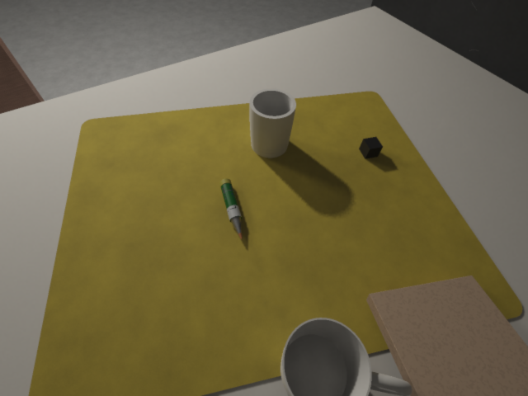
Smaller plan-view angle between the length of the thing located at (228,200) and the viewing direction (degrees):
21
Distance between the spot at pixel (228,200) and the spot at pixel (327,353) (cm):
20.2
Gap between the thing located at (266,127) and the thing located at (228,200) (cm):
6.7
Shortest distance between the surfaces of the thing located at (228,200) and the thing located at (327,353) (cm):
12.2
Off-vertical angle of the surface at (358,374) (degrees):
4
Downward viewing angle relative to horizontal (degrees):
56
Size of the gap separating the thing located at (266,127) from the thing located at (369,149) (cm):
11.0
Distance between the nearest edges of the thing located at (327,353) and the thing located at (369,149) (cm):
26.2
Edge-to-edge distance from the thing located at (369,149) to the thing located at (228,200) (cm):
20.6
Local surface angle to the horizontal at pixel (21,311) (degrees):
0
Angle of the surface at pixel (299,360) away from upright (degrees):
90
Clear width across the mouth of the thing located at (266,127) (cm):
5.3
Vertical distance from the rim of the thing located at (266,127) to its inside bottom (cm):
7.1
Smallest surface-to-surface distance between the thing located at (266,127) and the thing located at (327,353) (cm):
23.7
